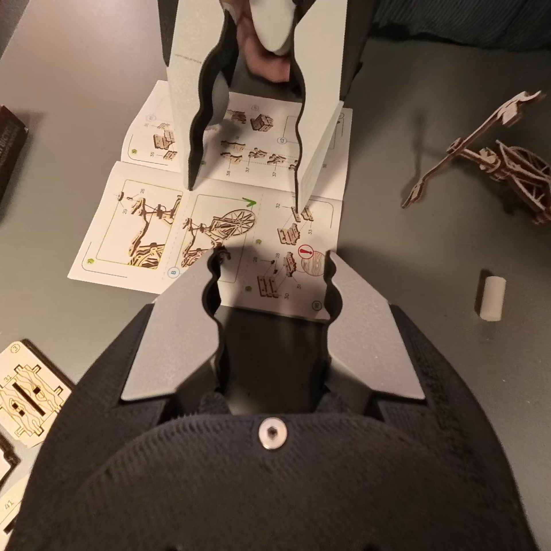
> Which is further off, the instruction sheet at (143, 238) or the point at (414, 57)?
the point at (414, 57)
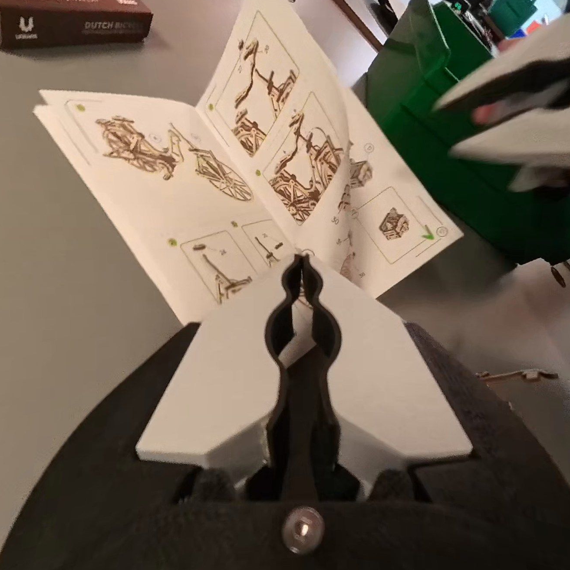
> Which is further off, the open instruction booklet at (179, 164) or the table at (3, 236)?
the open instruction booklet
